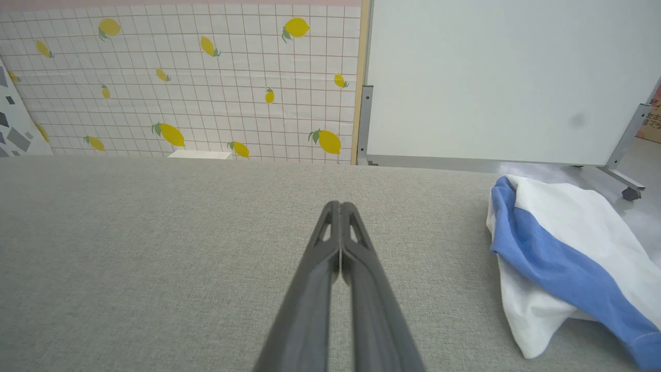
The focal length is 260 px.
So is the spot at pixel <489, 181> further from the camera than 94 cm, would you say? Write 1 for yes and 0 for no.
0
Need depth of the spot at pixel <85, 16> from the camera. Answer in centimeters.
74.4 cm.
From the camera, how far is the spot at pixel <172, 121> (centimeters)?
92.5 cm.
Find the depth of the spot at pixel <99, 250>. Answer in centimeters.
24.2 cm.
Which one is closer up, the spot at pixel <359, 65> or the spot at pixel <415, 306>?
The spot at pixel <415, 306>.
Give the depth of the spot at pixel <81, 343> relative to the camera. Answer in centimeters.
17.4 cm.
Using depth, how far is the spot at pixel <99, 250> from the spot at pixel <415, 306> (centimeters)?
30.1 cm.
